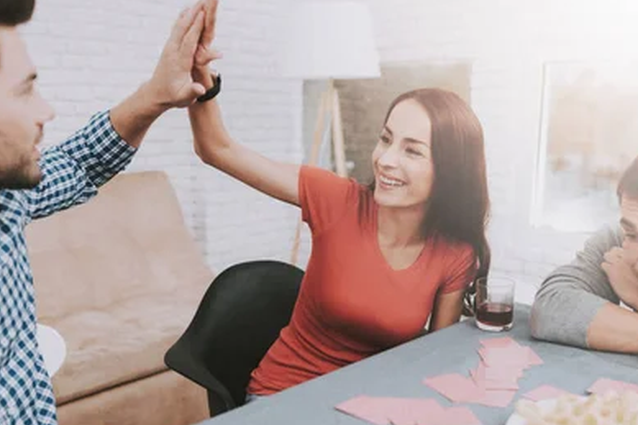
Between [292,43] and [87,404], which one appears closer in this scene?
[87,404]

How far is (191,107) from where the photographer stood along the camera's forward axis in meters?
1.64

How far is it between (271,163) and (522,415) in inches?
38.4

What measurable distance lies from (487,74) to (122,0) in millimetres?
1903

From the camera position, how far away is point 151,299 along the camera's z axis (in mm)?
3283

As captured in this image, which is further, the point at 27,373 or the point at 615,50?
the point at 615,50

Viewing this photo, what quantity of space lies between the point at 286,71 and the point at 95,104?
99cm

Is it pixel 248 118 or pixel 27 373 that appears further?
pixel 248 118

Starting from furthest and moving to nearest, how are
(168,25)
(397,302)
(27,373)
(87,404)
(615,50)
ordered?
(168,25) → (615,50) → (87,404) → (397,302) → (27,373)

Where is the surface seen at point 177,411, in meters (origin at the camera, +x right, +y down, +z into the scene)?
(-0.55, 0.77, 2.78)

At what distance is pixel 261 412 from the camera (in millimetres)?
1147

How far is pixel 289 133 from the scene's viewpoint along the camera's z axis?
4.58 metres

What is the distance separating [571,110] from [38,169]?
2802 mm

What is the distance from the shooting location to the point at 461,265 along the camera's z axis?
173 centimetres

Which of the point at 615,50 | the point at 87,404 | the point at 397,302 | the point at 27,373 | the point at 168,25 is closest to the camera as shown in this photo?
the point at 27,373

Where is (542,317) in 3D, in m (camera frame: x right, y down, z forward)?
(0.48, 0.23, 1.51)

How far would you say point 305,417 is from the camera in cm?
113

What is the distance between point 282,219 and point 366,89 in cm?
100

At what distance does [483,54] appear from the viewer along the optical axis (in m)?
3.59

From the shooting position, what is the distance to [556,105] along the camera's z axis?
347 cm

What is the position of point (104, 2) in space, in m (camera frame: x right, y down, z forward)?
(-1.08, -1.05, 3.71)

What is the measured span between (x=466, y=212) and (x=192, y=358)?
0.74 meters

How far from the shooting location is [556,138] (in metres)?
3.50
